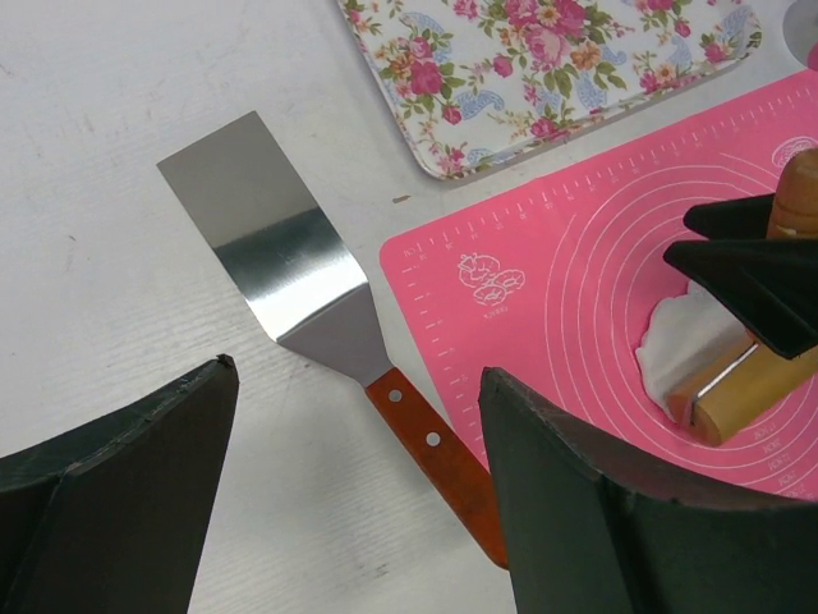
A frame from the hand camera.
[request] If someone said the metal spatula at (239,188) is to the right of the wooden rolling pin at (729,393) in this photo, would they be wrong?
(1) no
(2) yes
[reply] 2
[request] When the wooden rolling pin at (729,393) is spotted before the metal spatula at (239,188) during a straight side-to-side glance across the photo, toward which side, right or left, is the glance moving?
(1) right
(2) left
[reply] 2
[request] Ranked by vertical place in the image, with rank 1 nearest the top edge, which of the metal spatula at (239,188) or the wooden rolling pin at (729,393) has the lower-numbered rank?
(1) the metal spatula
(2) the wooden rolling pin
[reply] 1
